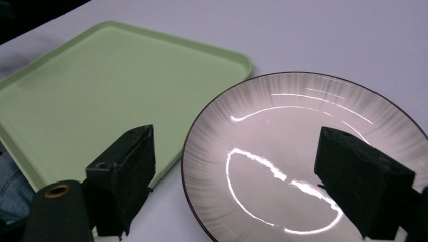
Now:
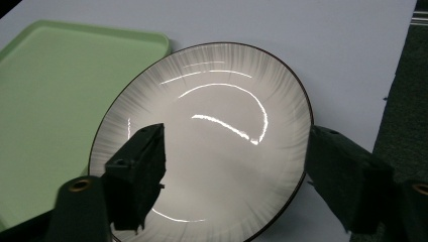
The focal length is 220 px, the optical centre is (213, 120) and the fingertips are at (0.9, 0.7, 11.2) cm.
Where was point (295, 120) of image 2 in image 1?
[409, 160]
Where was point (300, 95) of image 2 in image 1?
[417, 136]
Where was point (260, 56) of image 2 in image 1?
[363, 93]
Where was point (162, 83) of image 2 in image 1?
[248, 98]
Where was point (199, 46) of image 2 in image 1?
[294, 73]
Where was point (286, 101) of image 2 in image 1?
[393, 139]
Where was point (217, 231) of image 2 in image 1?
out of view
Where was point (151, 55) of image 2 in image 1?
[231, 74]
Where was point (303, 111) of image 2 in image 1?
[423, 153]
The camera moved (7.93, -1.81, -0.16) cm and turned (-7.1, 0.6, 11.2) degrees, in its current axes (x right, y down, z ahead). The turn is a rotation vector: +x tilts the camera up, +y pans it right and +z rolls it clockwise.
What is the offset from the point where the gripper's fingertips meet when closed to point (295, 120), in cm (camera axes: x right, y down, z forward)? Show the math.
Match in image 1: (409, 160)
Lens distortion: small
With the camera's turn undone = (409, 160) rotated by (7.1, -0.6, -11.2) degrees = (405, 94)
Parallax in x = 405 - 295 = 110 px
Pixels from centre = 405 - 213 = 192 px
Depth = (focal length × move right - pixels from centre × move ahead) / parallax = (220 × 7.93 - 192 × (-0.16)) / 110 = (1744.6 - (-30.72)) / 110 = 1775.32 / 110 = 16.1 cm
Right of the camera = (x - centre x) × depth / focal length = (295 - 213) × 16.1 / 220 = 6.0 cm
Down from the camera = (y - centre y) × depth / focal length = (120 - 120) × 16.1 / 220 = 0.0 cm
Offset = (right, down, depth) - fingertips = (6.0, 0.0, 16.1) - (0.9, 0.7, 11.2) = (5.1, -0.7, 4.9) cm
Between the fingers? no
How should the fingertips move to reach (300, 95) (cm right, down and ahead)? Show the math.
Match in image 1: (417, 136)
Lens distortion: small
With the camera's turn undone = (417, 136) rotated by (7.1, -0.6, -11.2) degrees = (411, 69)
Parallax in x = 411 - 300 = 111 px
Pixels from centre = 411 - 213 = 198 px
Depth = (focal length × move right - pixels from centre × move ahead) / parallax = (220 × 7.93 - 198 × (-0.16)) / 111 = (1744.6 - (-31.68)) / 111 = 1776.28 / 111 = 16.0 cm
Right of the camera = (x - centre x) × depth / focal length = (300 - 213) × 16.0 / 220 = 6.3 cm
Down from the camera = (y - centre y) × depth / focal length = (95 - 120) × 16.0 / 220 = -1.8 cm
Offset = (right, down, depth) - fingertips = (6.3, -1.8, 16.0) - (0.9, 0.7, 11.2) = (5.4, -2.5, 4.8) cm
Between the fingers? no
